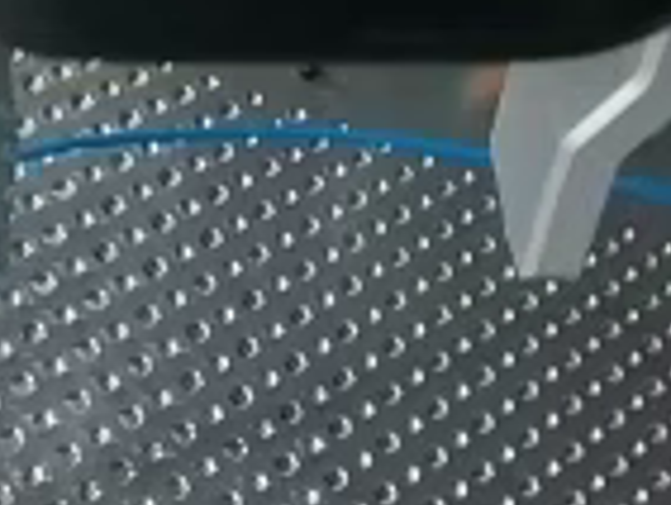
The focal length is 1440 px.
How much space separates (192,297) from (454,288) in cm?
11.7

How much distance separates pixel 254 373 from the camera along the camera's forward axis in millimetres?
531

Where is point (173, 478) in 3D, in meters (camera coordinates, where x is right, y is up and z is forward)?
(-0.056, -0.078, 0.499)

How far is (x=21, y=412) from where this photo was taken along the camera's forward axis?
480 millimetres

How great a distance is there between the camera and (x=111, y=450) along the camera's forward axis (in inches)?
19.32

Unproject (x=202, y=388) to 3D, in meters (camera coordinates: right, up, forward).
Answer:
(-0.048, -0.049, 0.518)

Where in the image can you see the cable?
[249,135]

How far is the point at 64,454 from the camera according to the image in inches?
19.06

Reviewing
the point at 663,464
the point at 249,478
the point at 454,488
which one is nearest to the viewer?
the point at 249,478

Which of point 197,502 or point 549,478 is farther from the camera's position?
point 549,478

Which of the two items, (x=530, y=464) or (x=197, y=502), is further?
(x=530, y=464)

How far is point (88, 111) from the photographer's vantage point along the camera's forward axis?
1.783 ft

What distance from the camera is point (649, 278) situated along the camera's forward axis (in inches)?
25.46

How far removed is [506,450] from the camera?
572 mm

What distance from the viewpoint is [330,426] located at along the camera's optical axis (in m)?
0.539

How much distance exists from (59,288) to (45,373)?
3.3 cm

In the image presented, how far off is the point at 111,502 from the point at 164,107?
0.162m
